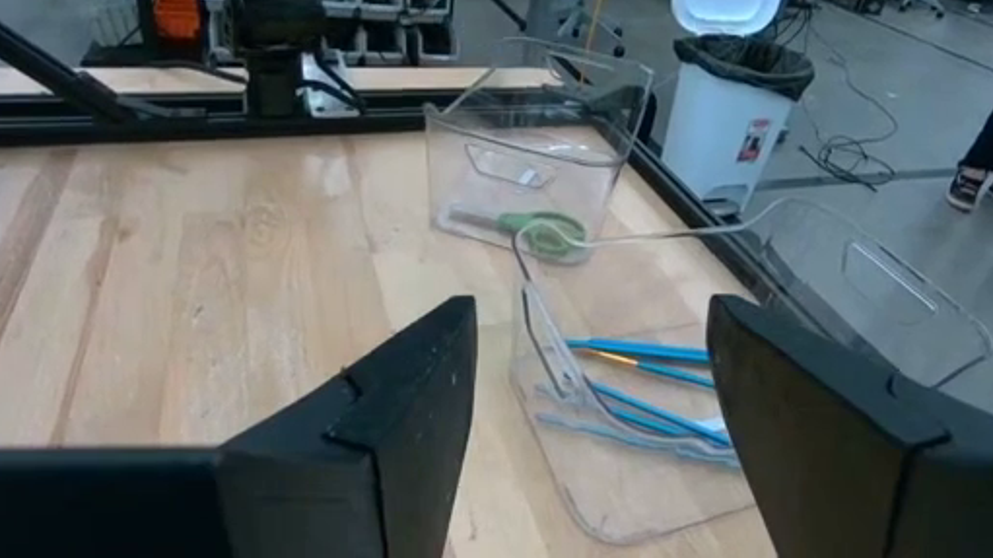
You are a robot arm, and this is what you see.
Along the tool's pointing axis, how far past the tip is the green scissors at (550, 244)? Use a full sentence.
Moving straight along its axis, the tool tip reaches the level of the green scissors at (550, 244) after 410 mm.
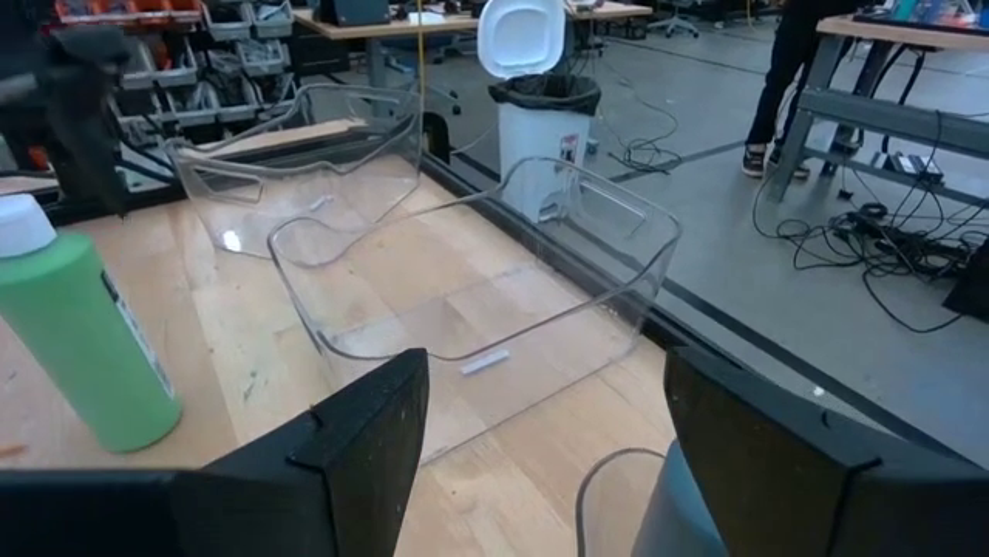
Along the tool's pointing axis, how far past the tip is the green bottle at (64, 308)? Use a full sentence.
Moving straight along its axis, the tool tip reaches the level of the green bottle at (64, 308) after 133 mm.
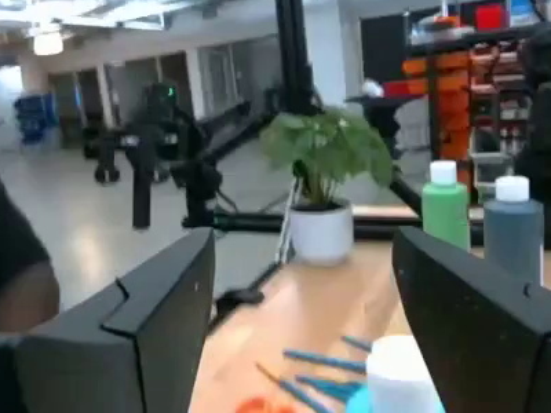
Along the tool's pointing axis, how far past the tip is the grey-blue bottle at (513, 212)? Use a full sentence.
Moving straight along its axis, the tool tip reaches the level of the grey-blue bottle at (513, 212) after 269 mm.
